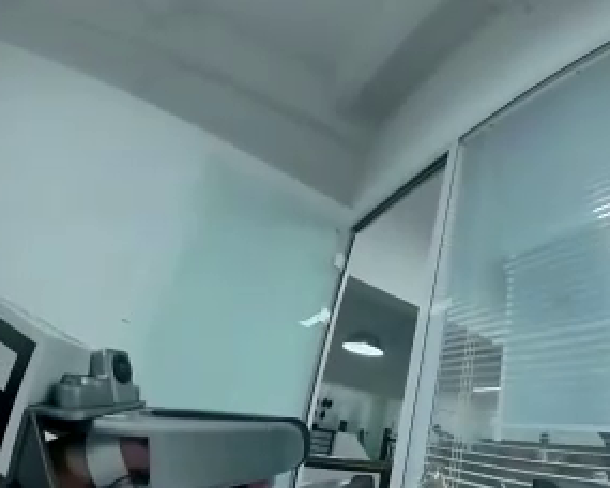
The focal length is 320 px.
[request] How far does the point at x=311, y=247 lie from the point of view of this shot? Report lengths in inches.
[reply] 79 in
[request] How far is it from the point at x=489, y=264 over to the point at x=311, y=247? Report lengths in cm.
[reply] 129 cm
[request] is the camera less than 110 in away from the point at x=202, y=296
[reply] Yes
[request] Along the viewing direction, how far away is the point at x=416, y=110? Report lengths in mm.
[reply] 1970 mm
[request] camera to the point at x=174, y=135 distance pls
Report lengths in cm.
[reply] 204 cm
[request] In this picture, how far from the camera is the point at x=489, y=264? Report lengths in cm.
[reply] 78 cm
